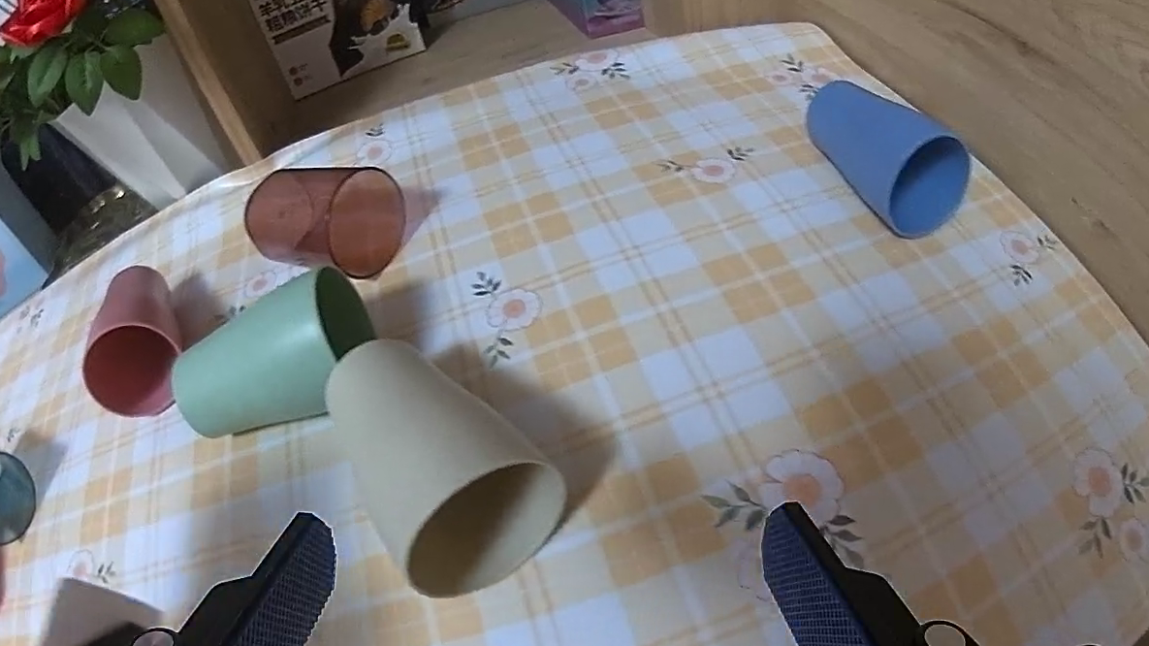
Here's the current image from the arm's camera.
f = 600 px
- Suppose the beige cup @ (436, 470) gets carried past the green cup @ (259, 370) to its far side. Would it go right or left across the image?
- left
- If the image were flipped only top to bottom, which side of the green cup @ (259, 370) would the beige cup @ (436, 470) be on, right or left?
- right
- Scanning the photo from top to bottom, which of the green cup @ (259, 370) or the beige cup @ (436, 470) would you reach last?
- the beige cup
